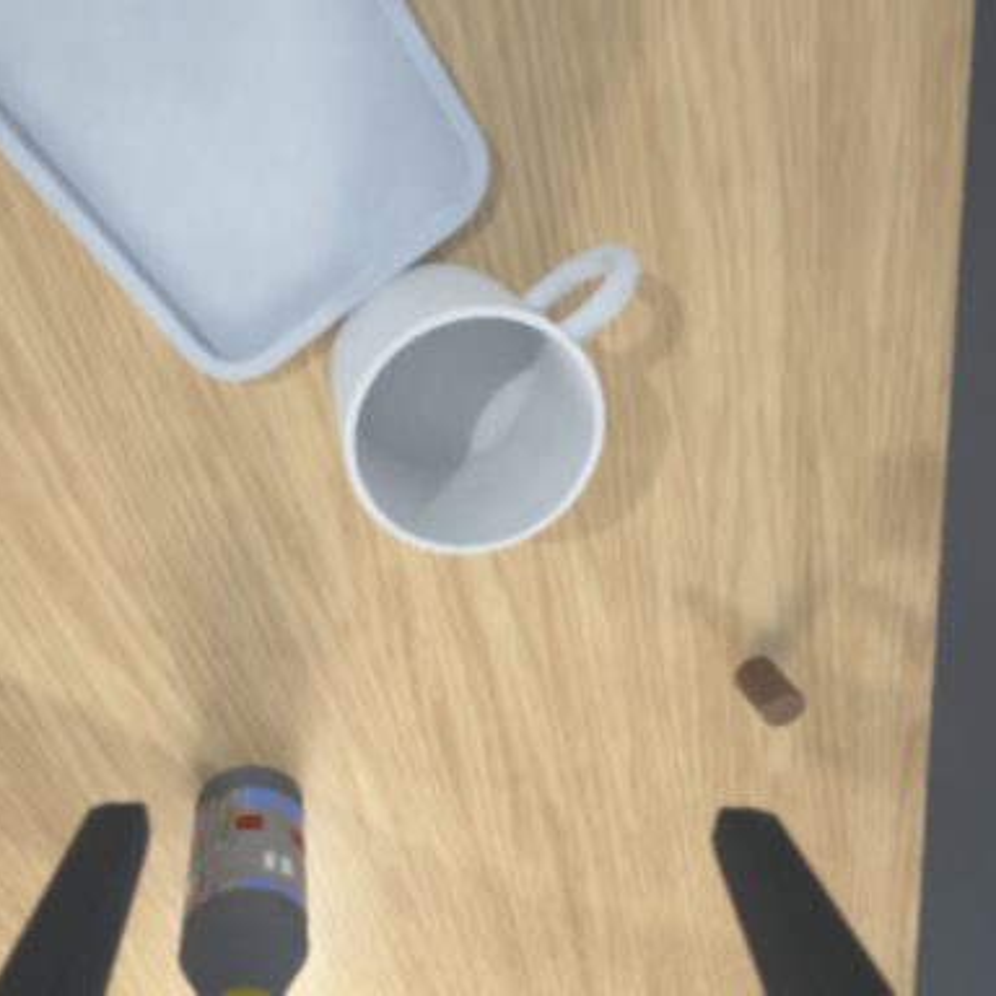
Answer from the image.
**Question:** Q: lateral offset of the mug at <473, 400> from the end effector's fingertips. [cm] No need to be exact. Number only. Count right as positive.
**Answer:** 3

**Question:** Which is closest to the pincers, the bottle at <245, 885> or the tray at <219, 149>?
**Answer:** tray

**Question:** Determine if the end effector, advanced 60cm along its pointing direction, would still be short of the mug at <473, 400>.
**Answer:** nope

